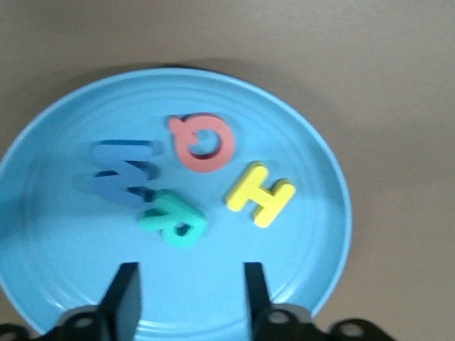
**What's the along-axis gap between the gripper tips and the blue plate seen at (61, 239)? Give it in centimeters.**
7.5 centimeters

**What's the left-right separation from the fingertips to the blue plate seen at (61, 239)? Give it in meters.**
Left 0.080 meters

